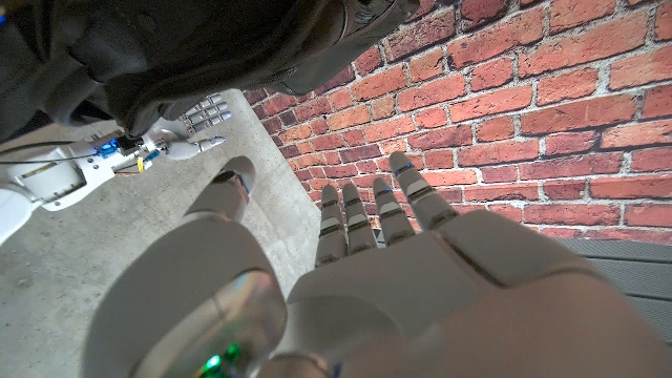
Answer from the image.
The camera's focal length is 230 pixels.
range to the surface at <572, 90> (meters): 0.52
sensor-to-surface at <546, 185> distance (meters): 0.65
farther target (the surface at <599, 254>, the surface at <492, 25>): surface at <599, 254>
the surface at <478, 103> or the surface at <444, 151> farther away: surface at <444, 151>
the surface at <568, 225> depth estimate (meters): 0.68
